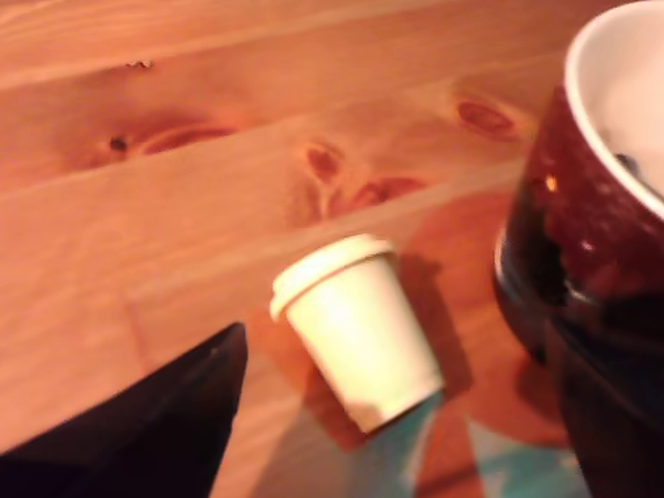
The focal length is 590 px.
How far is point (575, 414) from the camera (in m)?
0.115
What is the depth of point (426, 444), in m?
0.155
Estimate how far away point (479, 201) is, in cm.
20.6
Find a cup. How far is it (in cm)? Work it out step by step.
Position in the image: (341, 296)
Endpoints: (315, 251), (404, 410)
Span in pixels = √((404 − 315)² + (410 − 251)²) = 182 px
Real span ≈ 4.2 cm
Depth = focal length × real span ÷ span in pixels = 590 × 4.2 ÷ 182 = 13.6 cm
